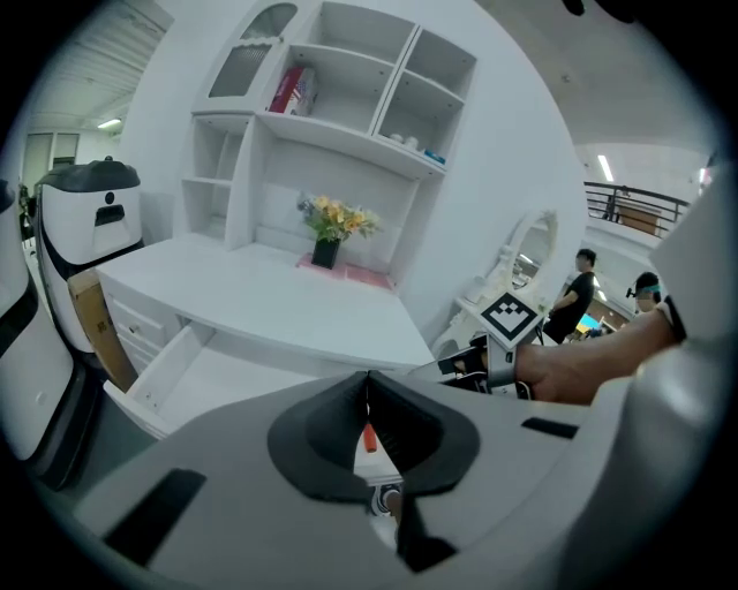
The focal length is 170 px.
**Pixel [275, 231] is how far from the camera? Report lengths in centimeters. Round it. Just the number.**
75

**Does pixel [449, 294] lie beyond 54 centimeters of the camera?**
Yes

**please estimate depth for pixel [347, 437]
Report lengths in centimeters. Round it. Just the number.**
8

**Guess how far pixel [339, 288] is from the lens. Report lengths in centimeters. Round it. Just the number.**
60

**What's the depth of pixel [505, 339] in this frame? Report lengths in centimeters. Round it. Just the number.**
16

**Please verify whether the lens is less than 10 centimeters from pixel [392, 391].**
Yes

